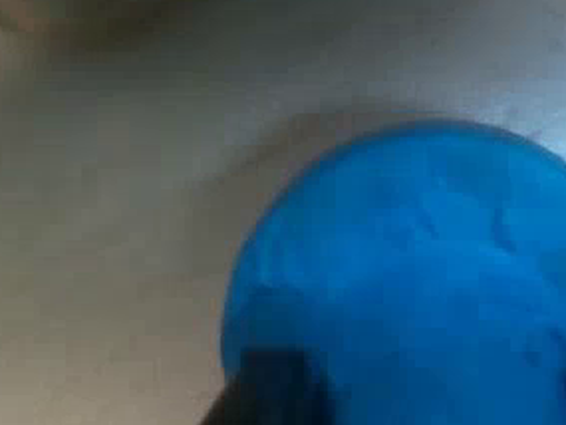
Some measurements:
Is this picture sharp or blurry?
It is blurry, with soft edges and little fine detail.

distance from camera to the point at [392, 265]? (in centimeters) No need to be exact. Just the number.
12

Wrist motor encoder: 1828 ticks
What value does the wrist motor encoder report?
The wrist motor encoder reports 1828 ticks.

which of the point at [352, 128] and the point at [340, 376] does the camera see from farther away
point at [352, 128]

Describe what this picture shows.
A blurry close-up shows a round blue object on a plain greyish-beige surface, with a dark shape at the bottom edge.

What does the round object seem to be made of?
It looks like it is made of plastic.

